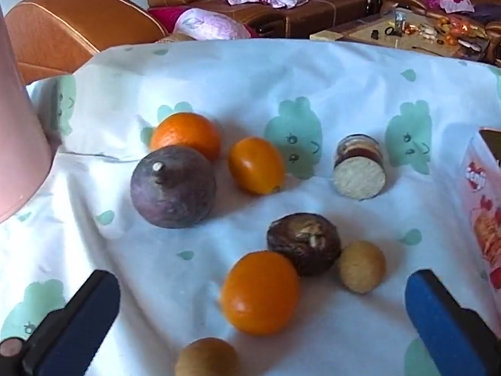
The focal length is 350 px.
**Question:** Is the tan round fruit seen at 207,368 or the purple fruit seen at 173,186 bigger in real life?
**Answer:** The purple fruit

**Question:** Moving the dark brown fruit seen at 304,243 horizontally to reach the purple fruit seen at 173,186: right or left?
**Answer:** Left

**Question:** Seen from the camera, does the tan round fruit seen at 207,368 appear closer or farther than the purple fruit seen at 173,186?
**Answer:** Closer

